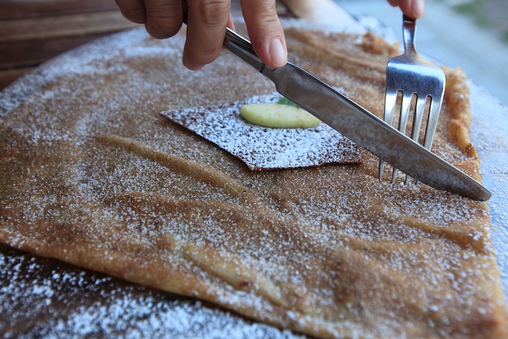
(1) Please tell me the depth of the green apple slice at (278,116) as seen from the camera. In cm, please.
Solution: approximately 29.9cm
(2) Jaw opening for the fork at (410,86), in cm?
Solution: approximately 2.5cm
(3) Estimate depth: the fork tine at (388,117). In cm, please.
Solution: approximately 27.8cm
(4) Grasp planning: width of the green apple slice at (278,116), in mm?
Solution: approximately 11mm
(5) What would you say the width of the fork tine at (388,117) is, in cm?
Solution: approximately 0.4cm
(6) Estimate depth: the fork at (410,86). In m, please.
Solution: approximately 0.288m
